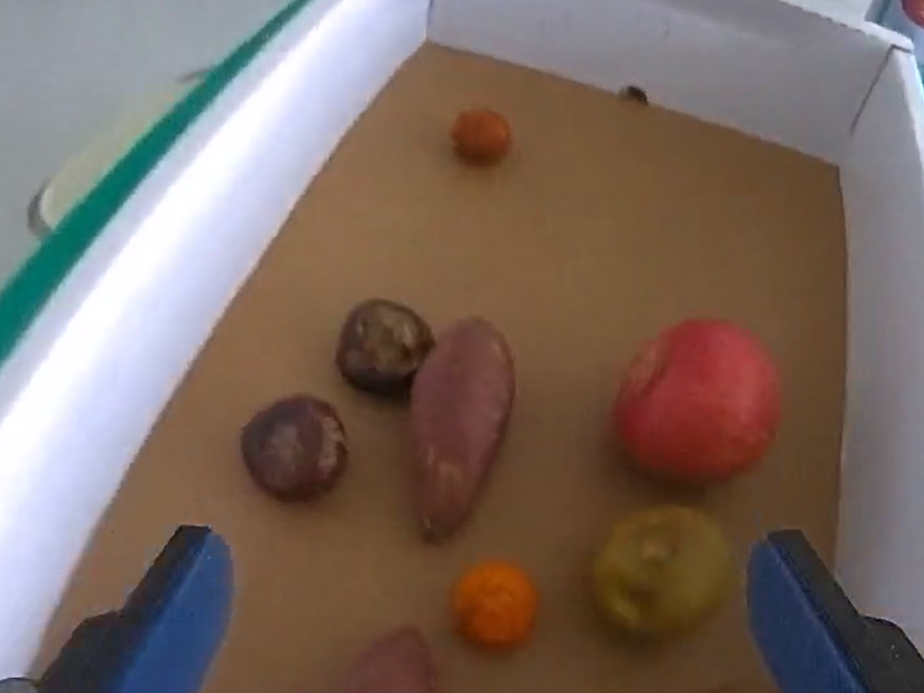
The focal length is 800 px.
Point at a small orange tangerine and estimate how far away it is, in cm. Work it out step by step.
Position in the image: (495, 604)
Endpoints: (450, 606), (539, 606)
Span in the image = 539 - 450 = 89 px
True span ~ 3.1 cm
Distance = focal length * true span / span in the image = 800 * 3.1 / 89 = 27.9 cm
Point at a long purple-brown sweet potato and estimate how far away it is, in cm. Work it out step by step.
Position in the image: (459, 422)
Endpoints: (441, 541), (473, 317)
Span in the image = sqrt((473 - 441)**2 + (541 - 317)**2) = 226 px
True span ~ 8.7 cm
Distance = focal length * true span / span in the image = 800 * 8.7 / 226 = 30.8 cm
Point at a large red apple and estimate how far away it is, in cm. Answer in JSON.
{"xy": [697, 396], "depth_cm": 28.4}
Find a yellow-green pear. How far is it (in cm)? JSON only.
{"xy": [658, 572], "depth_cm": 25.0}
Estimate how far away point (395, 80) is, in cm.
46.1
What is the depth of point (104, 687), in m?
0.071
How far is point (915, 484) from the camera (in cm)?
25.1
